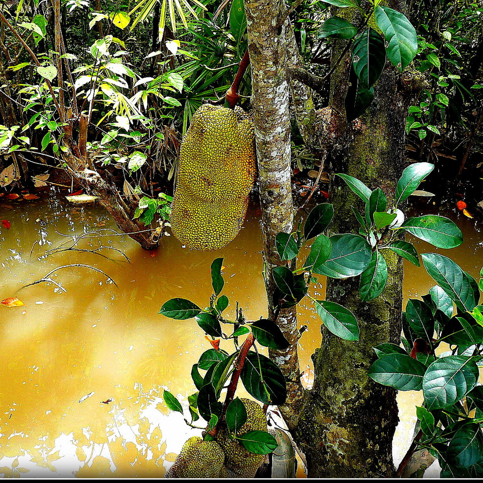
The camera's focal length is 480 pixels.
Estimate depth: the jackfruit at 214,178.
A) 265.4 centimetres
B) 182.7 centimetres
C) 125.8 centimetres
C) 125.8 centimetres
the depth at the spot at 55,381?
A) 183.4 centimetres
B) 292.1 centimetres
A) 183.4 centimetres
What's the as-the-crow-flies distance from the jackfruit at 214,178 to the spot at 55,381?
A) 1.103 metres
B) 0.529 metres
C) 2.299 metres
A) 1.103 metres
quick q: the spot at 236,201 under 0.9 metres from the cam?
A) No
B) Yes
A) No
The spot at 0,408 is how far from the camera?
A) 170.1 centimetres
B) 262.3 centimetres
A) 170.1 centimetres
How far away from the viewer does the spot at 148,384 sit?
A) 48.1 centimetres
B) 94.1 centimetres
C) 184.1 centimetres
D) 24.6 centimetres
C) 184.1 centimetres
